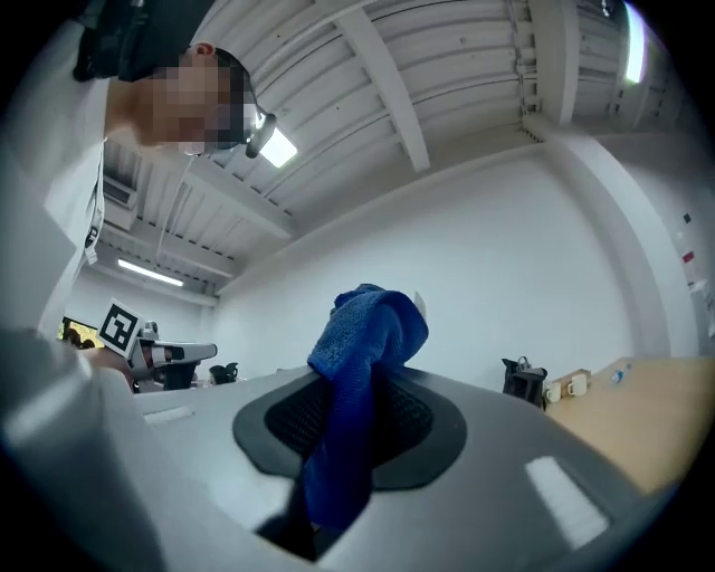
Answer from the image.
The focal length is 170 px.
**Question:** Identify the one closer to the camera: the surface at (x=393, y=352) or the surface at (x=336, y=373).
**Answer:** the surface at (x=336, y=373)

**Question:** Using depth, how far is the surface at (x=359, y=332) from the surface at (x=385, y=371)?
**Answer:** 2.8 centimetres

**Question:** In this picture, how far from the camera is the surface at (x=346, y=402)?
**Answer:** 8.7 centimetres

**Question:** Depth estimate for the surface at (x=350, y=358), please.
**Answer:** 9.2 centimetres

